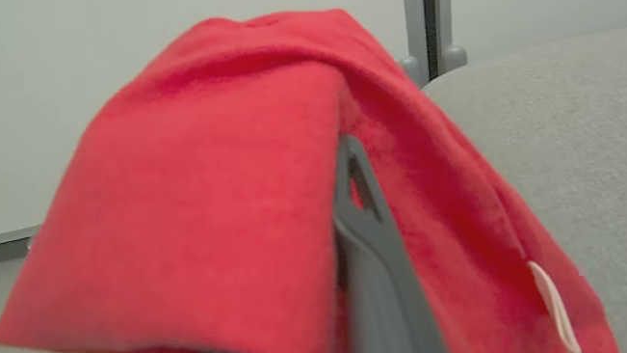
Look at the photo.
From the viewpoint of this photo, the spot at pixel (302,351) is 6.3 centimetres away.
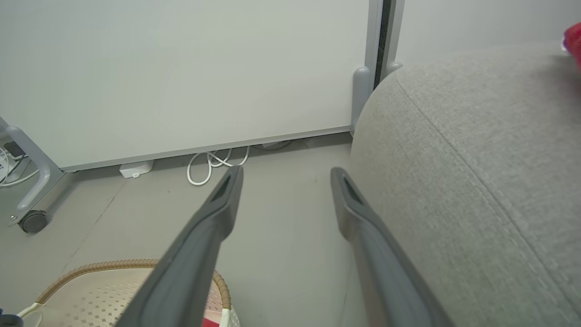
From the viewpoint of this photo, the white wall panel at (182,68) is 50.5 centimetres away.
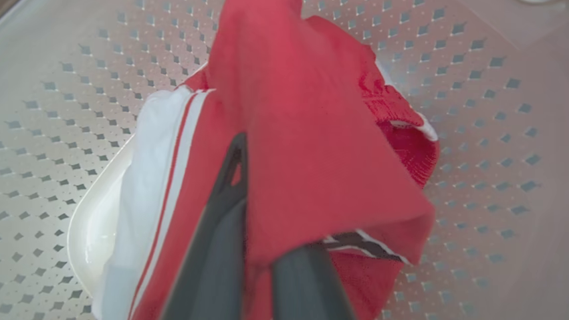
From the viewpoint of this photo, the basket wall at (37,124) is 16.4 centimetres away.
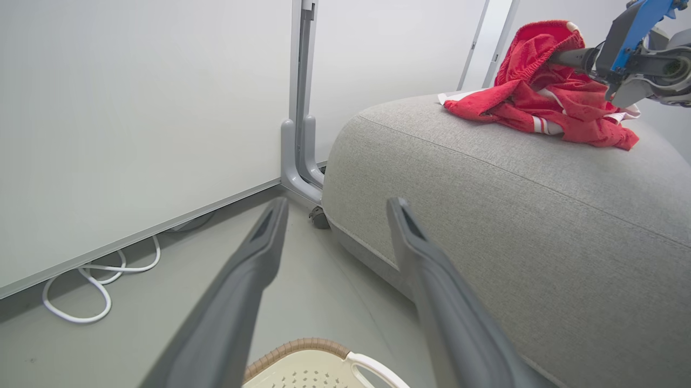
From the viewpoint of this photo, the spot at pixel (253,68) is 54.4 centimetres away.
